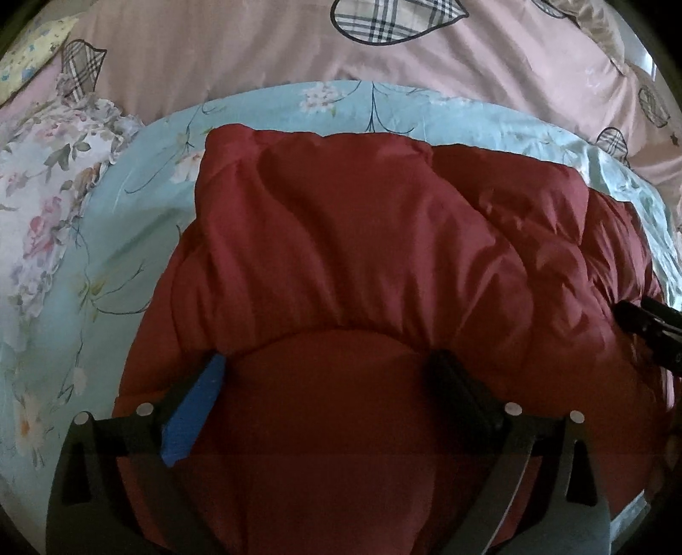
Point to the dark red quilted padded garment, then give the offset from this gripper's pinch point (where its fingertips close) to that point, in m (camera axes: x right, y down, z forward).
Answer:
[384,265], offset (0.022, -0.040, -0.031)

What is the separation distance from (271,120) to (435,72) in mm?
257

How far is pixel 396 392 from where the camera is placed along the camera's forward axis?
0.293 feet

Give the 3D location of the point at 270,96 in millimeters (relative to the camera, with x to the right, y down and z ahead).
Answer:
(-82, -260, 302)

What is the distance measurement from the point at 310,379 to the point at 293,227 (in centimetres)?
6.1

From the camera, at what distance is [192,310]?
10.4 cm

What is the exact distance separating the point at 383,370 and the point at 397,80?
1.309ft

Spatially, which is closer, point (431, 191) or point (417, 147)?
point (431, 191)

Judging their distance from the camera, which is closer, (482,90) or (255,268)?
(255,268)

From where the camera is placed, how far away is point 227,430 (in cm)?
8.6

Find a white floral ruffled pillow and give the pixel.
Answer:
[39,192]

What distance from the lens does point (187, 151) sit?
0.284 m

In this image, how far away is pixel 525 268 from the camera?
10.7 cm

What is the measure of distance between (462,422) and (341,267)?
7.4 cm

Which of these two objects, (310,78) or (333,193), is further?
(310,78)

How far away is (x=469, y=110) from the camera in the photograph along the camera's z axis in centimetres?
29.3

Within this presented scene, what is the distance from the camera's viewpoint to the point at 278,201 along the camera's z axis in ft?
0.383

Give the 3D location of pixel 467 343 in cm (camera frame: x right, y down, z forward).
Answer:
(5.9, 2.7, 9.9)

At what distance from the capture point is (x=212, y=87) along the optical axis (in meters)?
0.301
